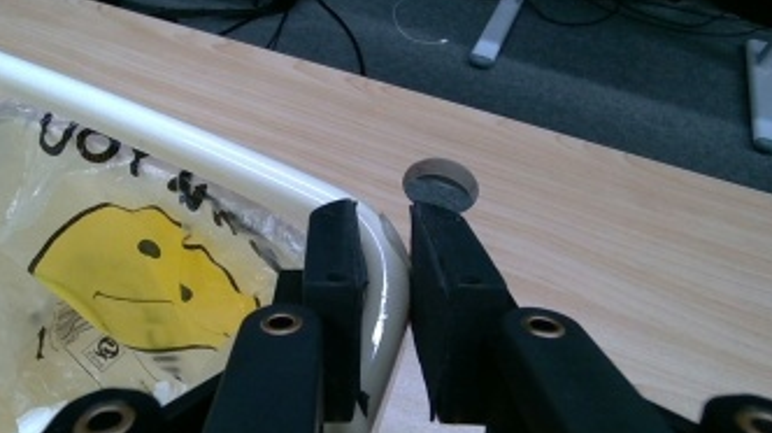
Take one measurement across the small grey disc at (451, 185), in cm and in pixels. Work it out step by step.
True size ≈ 4.9 cm
Endpoints: (406, 174), (478, 193)
Apparent size = √((478 - 406)² + (193 - 174)²) = 74 px
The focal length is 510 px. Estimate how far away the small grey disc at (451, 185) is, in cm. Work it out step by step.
Distance = focal length × true size / apparent size = 510 × 4.9 / 74 = 33.8 cm
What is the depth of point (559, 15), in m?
1.66
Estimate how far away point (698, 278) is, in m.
0.30
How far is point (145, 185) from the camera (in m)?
0.15
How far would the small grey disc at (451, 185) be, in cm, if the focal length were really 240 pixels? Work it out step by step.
Distance = focal length × true size / apparent size = 240 × 4.9 / 74 = 15.9 cm
